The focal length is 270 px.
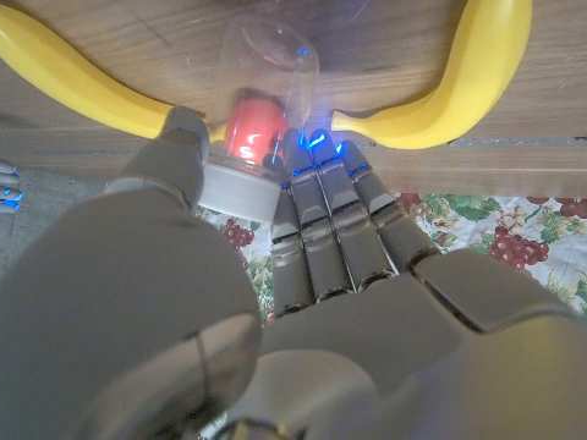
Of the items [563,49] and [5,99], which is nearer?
[563,49]

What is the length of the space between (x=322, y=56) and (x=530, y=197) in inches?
19.27

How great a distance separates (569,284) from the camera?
404mm

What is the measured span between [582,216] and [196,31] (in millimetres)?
608

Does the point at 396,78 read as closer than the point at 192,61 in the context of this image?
Yes

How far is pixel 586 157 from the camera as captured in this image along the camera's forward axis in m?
0.258

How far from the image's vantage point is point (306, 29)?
15.8cm

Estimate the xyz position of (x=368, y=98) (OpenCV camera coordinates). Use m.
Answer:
(0.062, -0.090, 0.217)

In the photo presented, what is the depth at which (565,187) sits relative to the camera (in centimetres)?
36.6

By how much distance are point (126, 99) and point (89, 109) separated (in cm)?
2.7

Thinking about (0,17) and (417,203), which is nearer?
(0,17)

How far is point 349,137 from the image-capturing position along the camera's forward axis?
0.292 meters

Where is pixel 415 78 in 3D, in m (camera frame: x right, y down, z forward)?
(0.085, -0.090, 0.183)

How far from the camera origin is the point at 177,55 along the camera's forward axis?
0.203 meters

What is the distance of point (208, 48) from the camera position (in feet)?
0.622

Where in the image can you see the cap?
(239, 185)

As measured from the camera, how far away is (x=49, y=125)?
0.412 m

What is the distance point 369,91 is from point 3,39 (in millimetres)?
222
